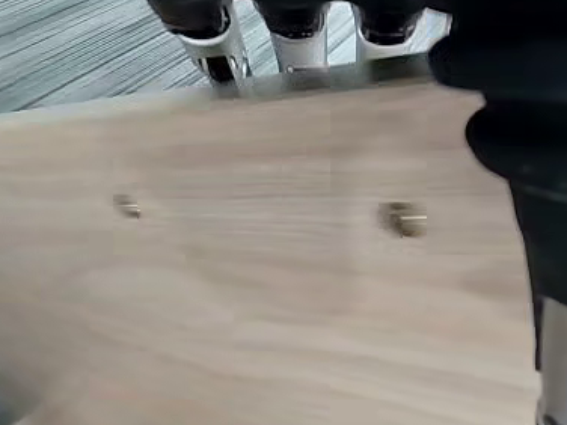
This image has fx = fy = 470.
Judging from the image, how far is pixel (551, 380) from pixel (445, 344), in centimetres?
about 5.9 cm

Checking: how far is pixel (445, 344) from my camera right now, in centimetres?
about 13.8 cm

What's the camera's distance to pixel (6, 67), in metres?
about 0.734 m

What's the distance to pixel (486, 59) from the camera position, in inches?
about 2.2 in

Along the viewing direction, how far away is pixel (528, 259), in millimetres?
about 76 mm

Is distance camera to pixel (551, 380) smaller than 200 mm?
yes

